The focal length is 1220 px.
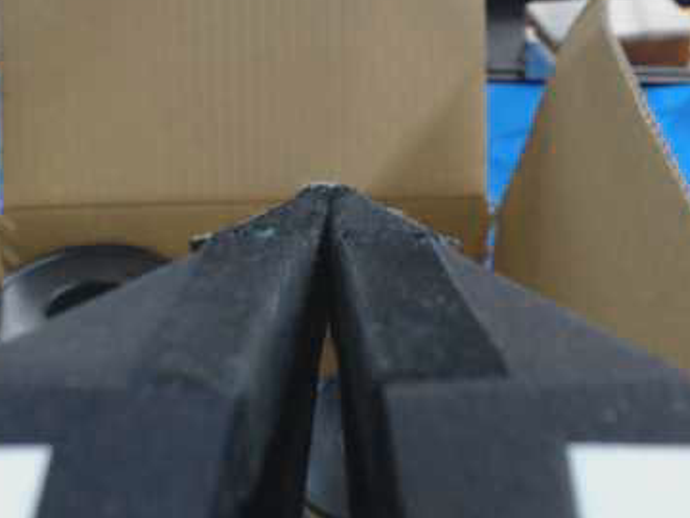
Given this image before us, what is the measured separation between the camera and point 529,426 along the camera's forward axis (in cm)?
7.5

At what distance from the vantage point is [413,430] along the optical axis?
2.93 inches

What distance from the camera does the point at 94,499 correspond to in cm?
6.9

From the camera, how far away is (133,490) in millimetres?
69

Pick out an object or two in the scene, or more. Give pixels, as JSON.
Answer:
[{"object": "box", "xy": [238, 89]}]

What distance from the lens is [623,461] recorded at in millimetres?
72

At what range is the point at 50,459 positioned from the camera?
7.1cm

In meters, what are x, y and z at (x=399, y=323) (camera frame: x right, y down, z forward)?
(0.004, 0.005, 0.097)

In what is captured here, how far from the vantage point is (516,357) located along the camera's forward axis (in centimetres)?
8.7

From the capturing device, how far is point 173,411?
7.5 cm

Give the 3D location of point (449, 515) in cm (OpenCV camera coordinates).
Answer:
(0.6, 1.4, 6.9)
